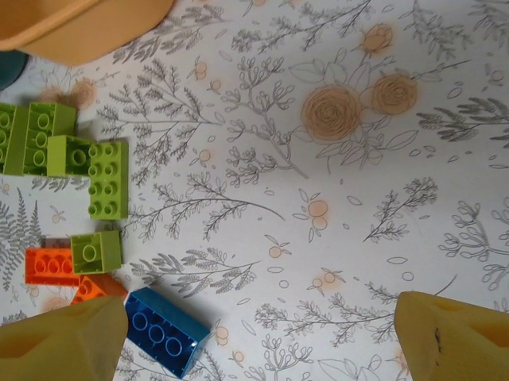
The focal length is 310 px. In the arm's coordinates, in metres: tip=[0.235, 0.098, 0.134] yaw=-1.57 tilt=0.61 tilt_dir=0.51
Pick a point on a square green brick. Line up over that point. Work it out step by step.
Square green brick: pixel (96, 252)
Spot straight below the gripper: (318, 257)
Error right in the image ≈ -0.168 m
Error up in the image ≈ 0.002 m
Image right, in the arm's axes = (cos(yaw), sin(yaw)) = (cos(-1.57), sin(-1.57)) = (0.001, -1.000)
Image up, in the arm's axes = (-sin(yaw), cos(yaw)) = (1.000, 0.001)
Move = error right * image right + error up * image up = -0.168 * (0.001, -1.000) + 0.002 * (1.000, 0.001) = (0.002, 0.168) m
New position = tip + move = (0.235, 0.098) + (0.002, 0.168) = (0.237, 0.266) m
Length of the move = sqrt(0.002^2 + 0.168^2) = 0.168 m
Lined up already (within 0.02 m)? 0.168 >= 0.02, so no
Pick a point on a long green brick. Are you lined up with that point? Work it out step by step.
Long green brick: pixel (13, 115)
Spot straight below the gripper: (318, 257)
Error right in the image ≈ -0.268 m
Error up in the image ≈ 0.123 m
Image right, in the arm's axes = (cos(yaw), sin(yaw)) = (cos(-1.57), sin(-1.57)) = (0.001, -1.000)
Image up, in the arm's axes = (-sin(yaw), cos(yaw)) = (1.000, 0.001)
Move = error right * image right + error up * image up = -0.268 * (0.001, -1.000) + 0.123 * (1.000, 0.001) = (0.123, 0.268) m
New position = tip + move = (0.235, 0.098) + (0.123, 0.268) = (0.358, 0.366) m
Length of the move = sqrt(0.123^2 + 0.268^2) = 0.295 m
Lined up (within 0.02 m)? 0.295 >= 0.02, so no
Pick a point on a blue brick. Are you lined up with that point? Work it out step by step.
Blue brick: pixel (163, 331)
Spot straight below the gripper: (318, 257)
Error right in the image ≈ -0.107 m
Error up in the image ≈ -0.052 m
Image right, in the arm's axes = (cos(yaw), sin(yaw)) = (cos(-1.57), sin(-1.57)) = (0.001, -1.000)
Image up, in the arm's axes = (-sin(yaw), cos(yaw)) = (1.000, 0.001)
Move = error right * image right + error up * image up = -0.107 * (0.001, -1.000) + (-0.052) * (1.000, 0.001) = (-0.052, 0.107) m
New position = tip + move = (0.235, 0.098) + (-0.052, 0.107) = (0.183, 0.205) m
Length of the move = sqrt((-0.052)^2 + 0.107^2) = 0.119 m
Lined up (within 0.02 m)? 0.119 >= 0.02, so no
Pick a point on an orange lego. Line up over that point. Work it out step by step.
Orange lego: pixel (48, 266)
Spot straight below the gripper: (318, 257)
Error right in the image ≈ -0.229 m
Error up in the image ≈ -0.012 m
Image right, in the arm's axes = (cos(yaw), sin(yaw)) = (cos(-1.57), sin(-1.57)) = (0.001, -1.000)
Image up, in the arm's axes = (-sin(yaw), cos(yaw)) = (1.000, 0.001)
Move = error right * image right + error up * image up = -0.229 * (0.001, -1.000) + (-0.012) * (1.000, 0.001) = (-0.012, 0.229) m
New position = tip + move = (0.235, 0.098) + (-0.012, 0.229) = (0.223, 0.327) m
Length of the move = sqrt((-0.012)^2 + 0.229^2) = 0.229 m
Lined up already (within 0.02 m)? 0.229 >= 0.02, so no
